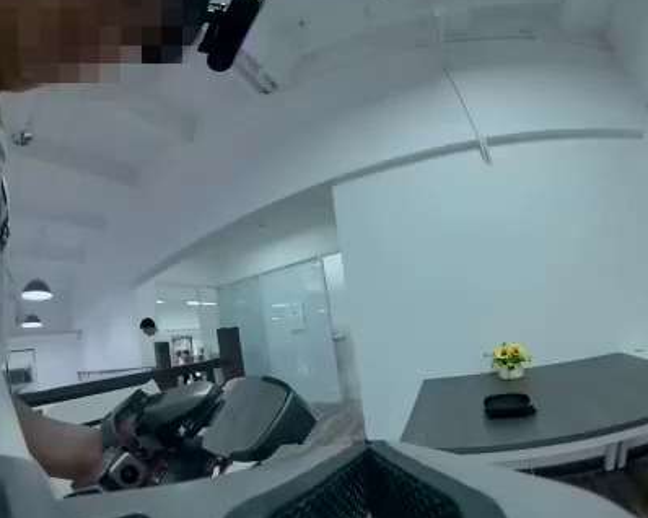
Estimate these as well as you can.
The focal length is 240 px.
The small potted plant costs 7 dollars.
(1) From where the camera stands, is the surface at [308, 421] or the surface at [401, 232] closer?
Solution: That's the surface at [308, 421].
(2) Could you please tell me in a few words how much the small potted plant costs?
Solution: 7 dollars
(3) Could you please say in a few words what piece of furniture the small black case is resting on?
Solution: On the grey table
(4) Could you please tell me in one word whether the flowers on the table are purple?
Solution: Yellow
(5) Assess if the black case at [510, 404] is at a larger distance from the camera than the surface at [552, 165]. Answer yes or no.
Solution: No
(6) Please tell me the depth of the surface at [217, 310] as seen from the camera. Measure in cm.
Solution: It's 453 cm away.
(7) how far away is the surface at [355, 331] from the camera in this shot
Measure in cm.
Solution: I'd say 143 cm.
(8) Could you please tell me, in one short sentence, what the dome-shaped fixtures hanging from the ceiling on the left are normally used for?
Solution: They are lamps normally used to light a room.
